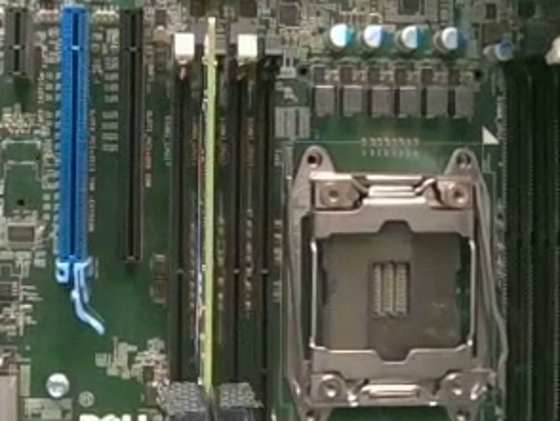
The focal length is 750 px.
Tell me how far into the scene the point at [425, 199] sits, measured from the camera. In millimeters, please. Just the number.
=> 287
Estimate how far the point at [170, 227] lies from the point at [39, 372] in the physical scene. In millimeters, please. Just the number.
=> 71
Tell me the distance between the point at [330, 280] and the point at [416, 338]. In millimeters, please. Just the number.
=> 38
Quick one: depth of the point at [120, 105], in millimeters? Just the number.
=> 263
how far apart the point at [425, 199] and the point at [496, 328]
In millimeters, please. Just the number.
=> 55
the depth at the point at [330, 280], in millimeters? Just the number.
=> 283
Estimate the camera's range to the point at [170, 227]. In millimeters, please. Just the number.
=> 271
